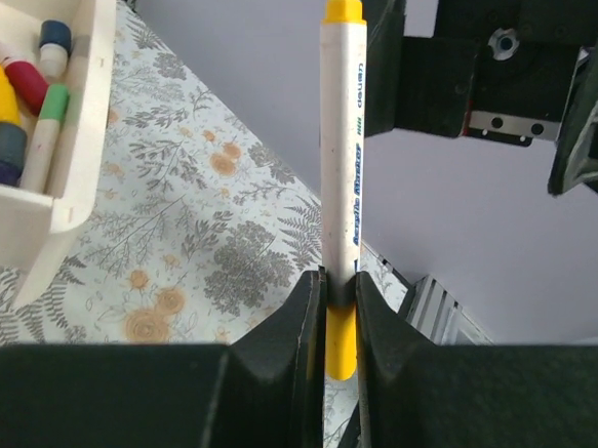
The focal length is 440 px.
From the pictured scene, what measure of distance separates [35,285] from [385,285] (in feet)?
1.777

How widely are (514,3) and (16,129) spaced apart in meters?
0.289

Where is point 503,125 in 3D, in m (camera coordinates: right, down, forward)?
(0.106, -0.051, 0.218)

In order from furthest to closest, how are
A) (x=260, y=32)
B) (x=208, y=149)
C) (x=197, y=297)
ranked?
(x=260, y=32) → (x=208, y=149) → (x=197, y=297)

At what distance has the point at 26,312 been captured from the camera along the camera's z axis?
0.398 m

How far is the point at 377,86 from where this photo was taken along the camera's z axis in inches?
8.35

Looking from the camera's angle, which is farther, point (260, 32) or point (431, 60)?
point (260, 32)

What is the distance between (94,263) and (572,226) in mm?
666

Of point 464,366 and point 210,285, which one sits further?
point 210,285

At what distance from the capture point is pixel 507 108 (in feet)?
0.720

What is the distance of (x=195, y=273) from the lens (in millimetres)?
517

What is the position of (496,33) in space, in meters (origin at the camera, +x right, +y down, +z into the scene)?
(0.100, -0.097, 0.212)

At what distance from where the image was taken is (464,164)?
0.687m

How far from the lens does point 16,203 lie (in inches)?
8.25

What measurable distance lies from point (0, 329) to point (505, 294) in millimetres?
718

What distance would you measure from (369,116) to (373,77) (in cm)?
1.9

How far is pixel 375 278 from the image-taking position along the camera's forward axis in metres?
0.705

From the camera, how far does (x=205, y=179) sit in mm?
612

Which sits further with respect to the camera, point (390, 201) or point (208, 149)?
point (390, 201)

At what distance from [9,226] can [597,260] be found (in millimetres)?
762

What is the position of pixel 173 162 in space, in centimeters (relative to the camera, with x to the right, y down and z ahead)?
(-16.2, -8.1, 59.8)

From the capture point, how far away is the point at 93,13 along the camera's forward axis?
1.038 feet

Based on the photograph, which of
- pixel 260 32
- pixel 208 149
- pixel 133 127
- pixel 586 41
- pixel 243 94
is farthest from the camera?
pixel 243 94
